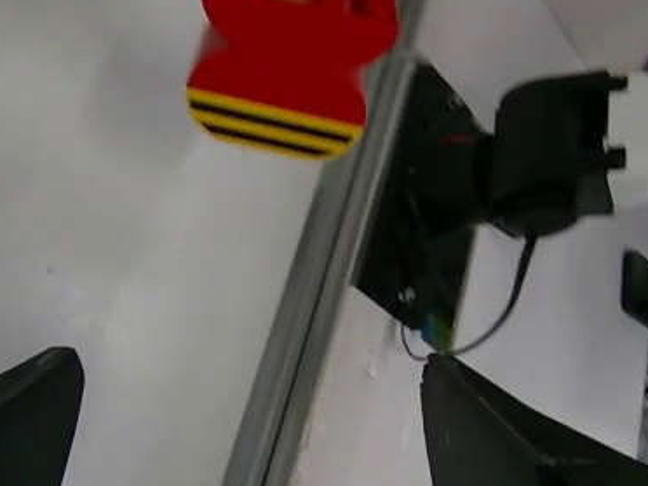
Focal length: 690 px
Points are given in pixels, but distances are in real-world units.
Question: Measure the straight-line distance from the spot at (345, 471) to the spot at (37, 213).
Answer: 0.247 metres

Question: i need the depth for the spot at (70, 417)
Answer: 0.138 metres

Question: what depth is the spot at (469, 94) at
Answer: 0.591 metres

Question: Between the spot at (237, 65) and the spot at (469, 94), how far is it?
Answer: 0.396 metres

